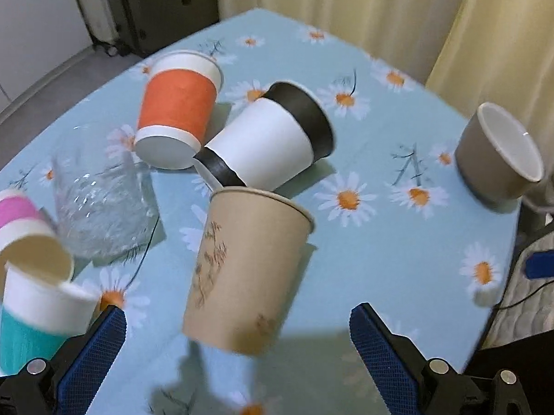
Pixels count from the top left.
[request] Scanning the picture left to right like English text, which would you reach first, the plain brown cup located at (x=256, y=233) or the teal-banded cup located at (x=41, y=312)?
(1) the plain brown cup
(2) the teal-banded cup
[reply] (2)
[request] Sweeping your gaze from the left side of the picture, which of the teal-banded cup located at (x=41, y=312) or the plain brown cup located at (x=256, y=233) would you notice earlier?
(1) the plain brown cup
(2) the teal-banded cup
[reply] (2)
[request] If objects were handed over in order from the top of the image to the bottom, which of the teal-banded cup located at (x=41, y=312) or the orange cup located at (x=187, y=80) would be handed over first?
(1) the orange cup
(2) the teal-banded cup
[reply] (1)
[request] Should the photographer's focus distance for the teal-banded cup located at (x=41, y=312) be set farther or nearer compared with that for the orange cup located at (x=187, y=80)?
(1) farther
(2) nearer
[reply] (2)
[request] Which way should the gripper drift, right or left, to bump into the orange cup located at (x=187, y=80)?
(1) left
(2) right
[reply] (1)
[request] If objects in the photo were listed from top to bottom, which of the orange cup located at (x=187, y=80) or the teal-banded cup located at (x=41, y=312) would come later?
(1) the orange cup
(2) the teal-banded cup
[reply] (2)
